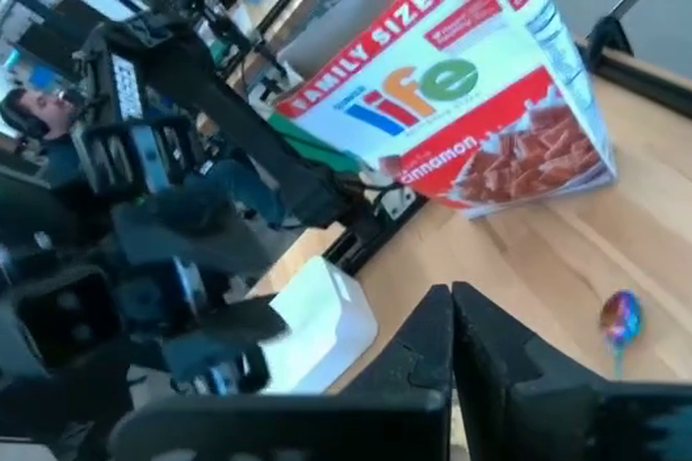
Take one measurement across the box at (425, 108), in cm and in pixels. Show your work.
Real span ≈ 28.9 cm
Edge pixels: (277, 108), (596, 108)
Span in pixels = 596 − 277 = 319 px
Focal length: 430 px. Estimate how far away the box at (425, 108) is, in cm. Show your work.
Distance from the camera = focal length × real span / span in pixels = 430 × 28.9 / 319 = 39.0 cm
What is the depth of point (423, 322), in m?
0.080
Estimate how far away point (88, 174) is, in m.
0.211
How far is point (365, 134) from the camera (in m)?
0.416
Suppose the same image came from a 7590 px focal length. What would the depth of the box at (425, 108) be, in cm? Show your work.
Distance from the camera = focal length × real span / span in pixels = 7590 × 28.9 / 319 = 687.6 cm
